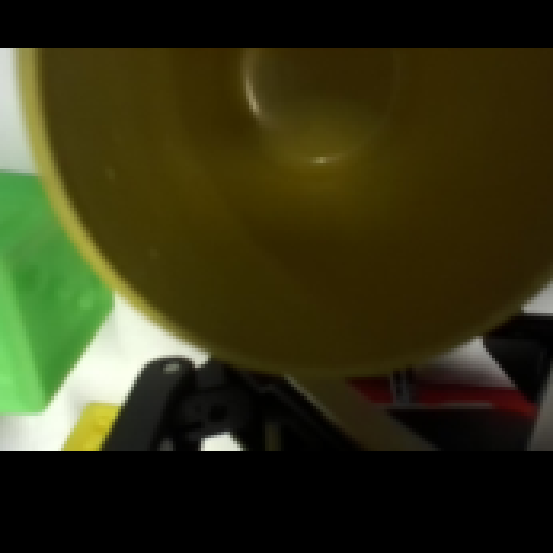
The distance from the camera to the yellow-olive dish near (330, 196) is four inches.
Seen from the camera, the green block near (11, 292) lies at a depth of four inches.
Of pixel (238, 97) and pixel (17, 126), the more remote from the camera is pixel (17, 126).
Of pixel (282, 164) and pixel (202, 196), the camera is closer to pixel (202, 196).
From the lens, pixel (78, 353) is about six inches away.
